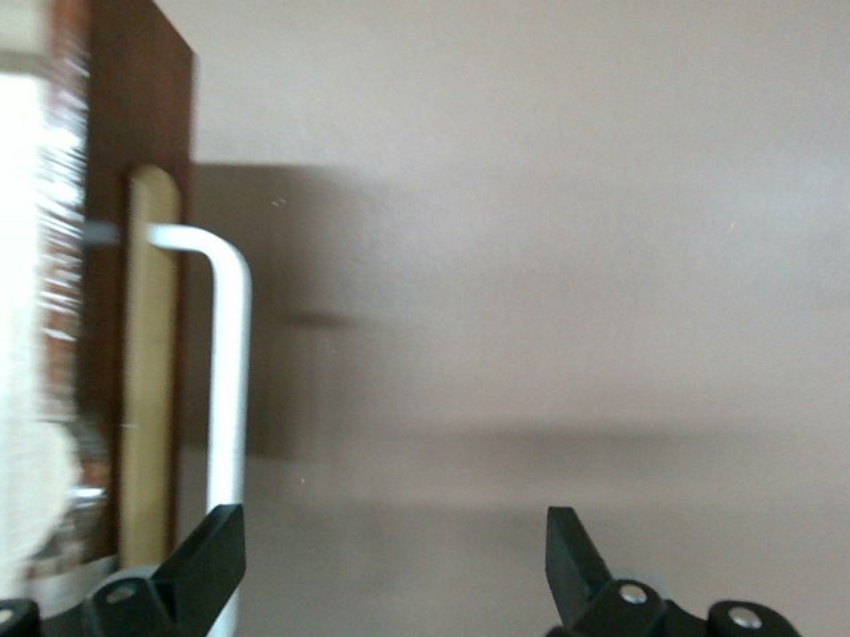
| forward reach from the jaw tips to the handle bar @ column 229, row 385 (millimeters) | 28 |
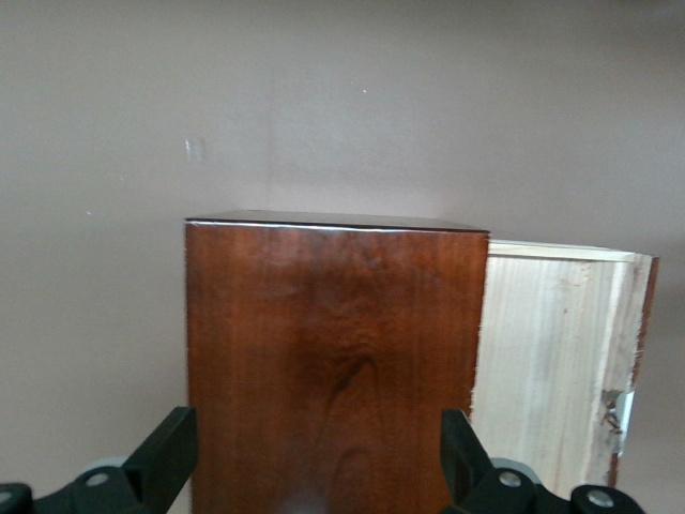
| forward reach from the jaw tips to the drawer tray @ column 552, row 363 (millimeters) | 300 |
